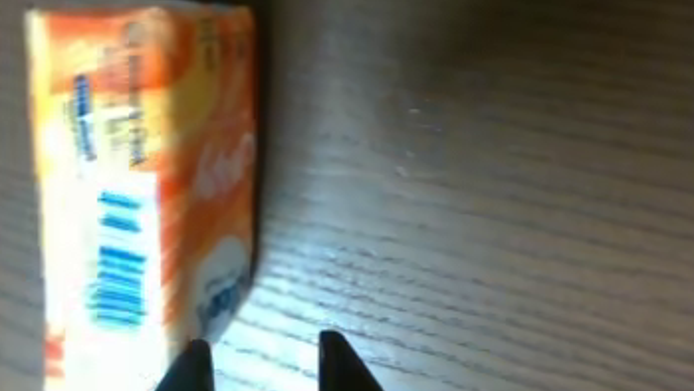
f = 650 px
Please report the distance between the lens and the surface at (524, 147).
Estimated at 5.7 inches.

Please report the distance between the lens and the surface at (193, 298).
Estimated at 4.7 inches.

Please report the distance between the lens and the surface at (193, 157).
Estimated at 4.3 inches.

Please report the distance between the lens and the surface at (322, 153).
Estimated at 5.9 inches.

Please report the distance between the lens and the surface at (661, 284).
Estimated at 5.9 inches.

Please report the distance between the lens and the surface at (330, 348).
Estimated at 3.5 inches.

